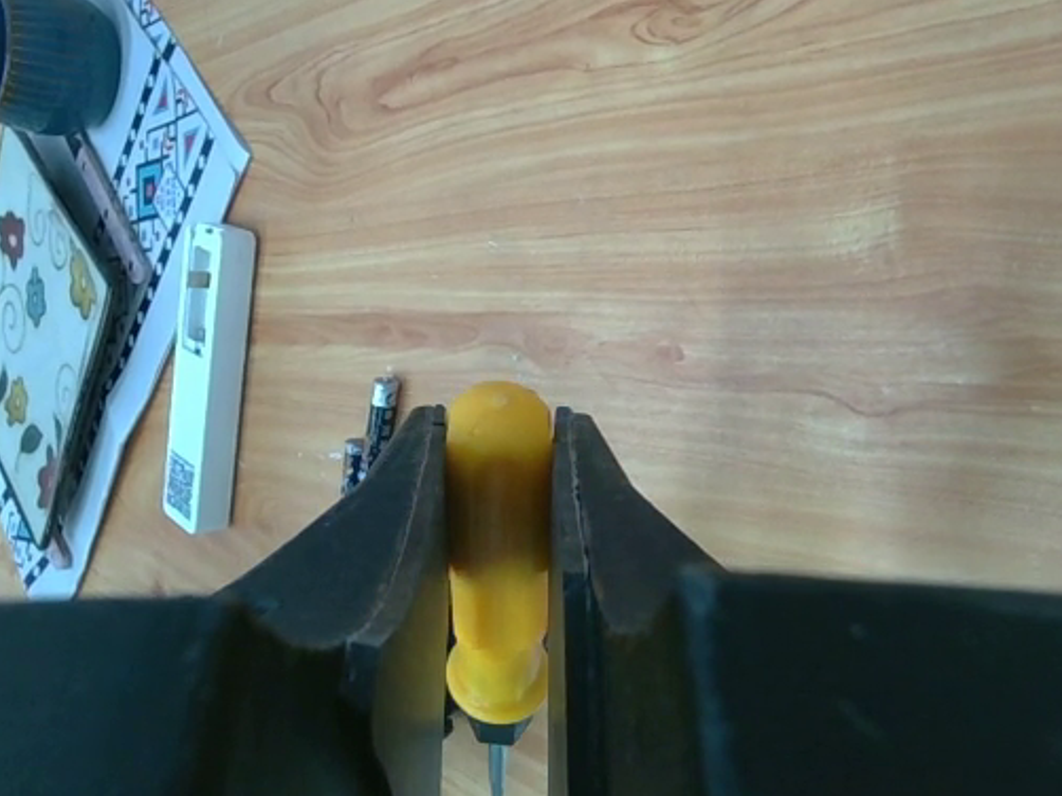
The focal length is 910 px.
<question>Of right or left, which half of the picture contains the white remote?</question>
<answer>Left</answer>
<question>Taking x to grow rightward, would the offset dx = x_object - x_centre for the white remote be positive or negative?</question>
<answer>Negative</answer>
